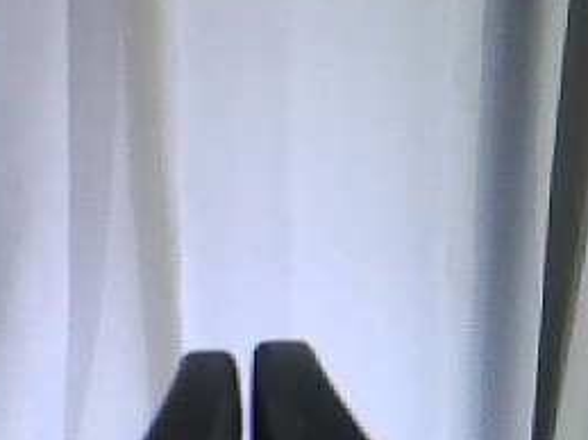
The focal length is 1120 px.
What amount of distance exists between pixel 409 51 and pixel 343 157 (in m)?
0.094

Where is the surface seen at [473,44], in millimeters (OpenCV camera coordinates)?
(129, -126, 809)

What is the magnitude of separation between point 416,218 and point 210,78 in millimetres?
196

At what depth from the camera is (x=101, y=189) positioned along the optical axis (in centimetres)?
85.3

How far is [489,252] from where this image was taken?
0.978 metres

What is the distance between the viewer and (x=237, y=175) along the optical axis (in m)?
0.817

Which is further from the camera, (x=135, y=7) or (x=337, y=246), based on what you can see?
(x=337, y=246)

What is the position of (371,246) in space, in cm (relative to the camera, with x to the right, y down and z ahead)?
(5.9, 2.0, 86.4)

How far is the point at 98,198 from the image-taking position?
855 mm

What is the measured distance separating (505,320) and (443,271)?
16.1 cm

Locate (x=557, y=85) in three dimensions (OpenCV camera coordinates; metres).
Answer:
(0.208, -0.108, 0.901)

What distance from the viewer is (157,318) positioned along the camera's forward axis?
2.744ft

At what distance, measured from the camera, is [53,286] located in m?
0.873

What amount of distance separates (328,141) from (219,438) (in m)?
0.746

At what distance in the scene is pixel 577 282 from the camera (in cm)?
99.3

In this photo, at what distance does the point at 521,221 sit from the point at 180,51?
14.17 inches

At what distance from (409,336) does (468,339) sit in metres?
0.046

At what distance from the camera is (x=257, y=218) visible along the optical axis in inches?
33.09

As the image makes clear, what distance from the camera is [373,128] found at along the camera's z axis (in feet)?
2.736

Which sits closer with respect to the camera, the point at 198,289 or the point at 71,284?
the point at 198,289
